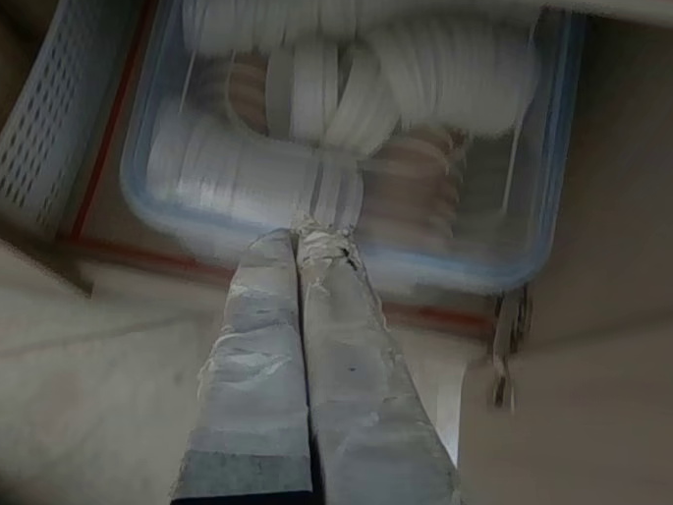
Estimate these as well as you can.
Input: What distance separates the spot at pixel (145,134) from the white perforated basket at pixel (55,90)?
Output: 0.14 m
Input: Let me know the depth of the spot at pixel (182,140).
Output: 0.45 m
Input: closer one? the spot at pixel (413,155) / the spot at pixel (145,473)
Output: The spot at pixel (413,155)
